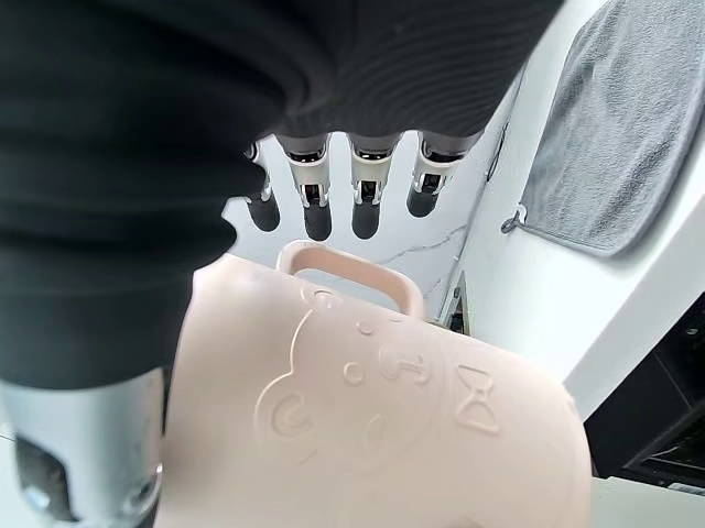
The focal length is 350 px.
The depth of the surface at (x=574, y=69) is 0.355 m.
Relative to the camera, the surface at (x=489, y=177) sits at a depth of 0.648 m.
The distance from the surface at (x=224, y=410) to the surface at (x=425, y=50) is 0.103 m.
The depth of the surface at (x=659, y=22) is 0.226 m.
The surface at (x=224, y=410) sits 0.103 m from the camera.
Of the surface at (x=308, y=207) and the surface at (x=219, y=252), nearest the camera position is the surface at (x=219, y=252).
